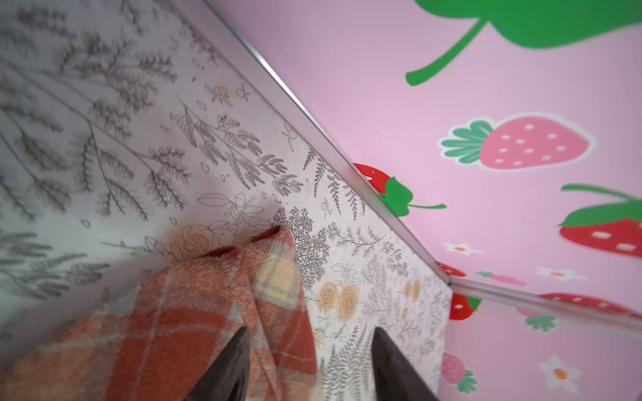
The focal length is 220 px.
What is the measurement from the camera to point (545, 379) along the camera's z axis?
48.0 cm

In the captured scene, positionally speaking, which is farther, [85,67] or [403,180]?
[403,180]

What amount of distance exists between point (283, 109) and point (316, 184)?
70 mm

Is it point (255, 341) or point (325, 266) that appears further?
point (325, 266)

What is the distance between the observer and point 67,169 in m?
0.105

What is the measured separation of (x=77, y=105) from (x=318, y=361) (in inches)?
10.23

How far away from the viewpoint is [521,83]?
0.473ft

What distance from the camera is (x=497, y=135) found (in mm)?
183

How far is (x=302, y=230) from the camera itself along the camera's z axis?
0.210 metres

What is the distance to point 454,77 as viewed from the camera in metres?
0.154

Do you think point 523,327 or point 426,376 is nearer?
point 426,376

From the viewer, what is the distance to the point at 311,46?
168mm

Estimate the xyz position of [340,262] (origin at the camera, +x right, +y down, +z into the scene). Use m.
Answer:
(0.032, 0.055, 0.252)

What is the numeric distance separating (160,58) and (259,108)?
0.065 metres

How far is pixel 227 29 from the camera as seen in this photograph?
160mm

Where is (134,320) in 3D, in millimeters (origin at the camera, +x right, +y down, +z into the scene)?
(-88, 51, 111)

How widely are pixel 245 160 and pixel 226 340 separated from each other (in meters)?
0.112

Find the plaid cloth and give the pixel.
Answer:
(194,313)
